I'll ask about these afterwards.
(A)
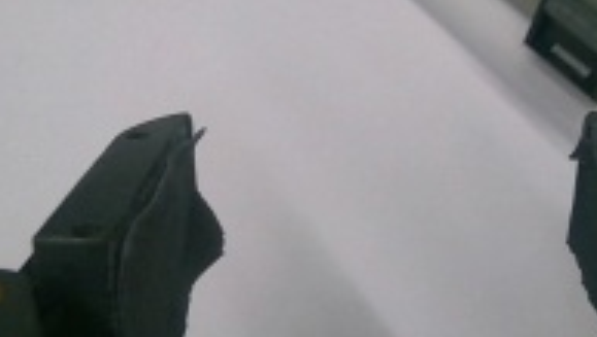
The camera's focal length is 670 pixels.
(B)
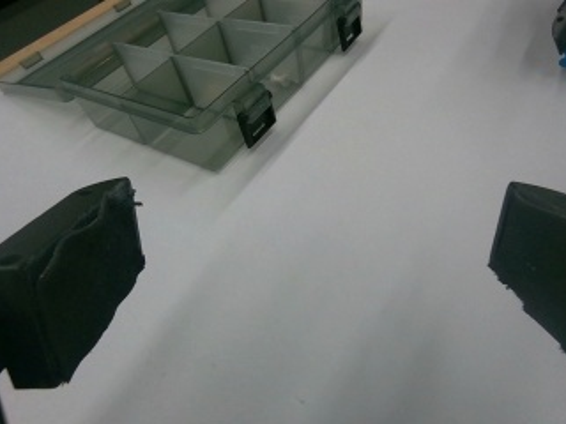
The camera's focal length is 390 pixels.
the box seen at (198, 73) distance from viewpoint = 241 mm.
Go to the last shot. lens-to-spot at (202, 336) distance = 166 mm.
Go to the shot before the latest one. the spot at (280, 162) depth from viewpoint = 172 mm.
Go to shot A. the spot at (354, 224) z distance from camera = 162 mm.
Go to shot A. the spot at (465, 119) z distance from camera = 177 mm.
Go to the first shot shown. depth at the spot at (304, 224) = 163 mm.
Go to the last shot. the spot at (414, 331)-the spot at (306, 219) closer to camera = The spot at (414, 331).
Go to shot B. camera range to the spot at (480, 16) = 295 mm.
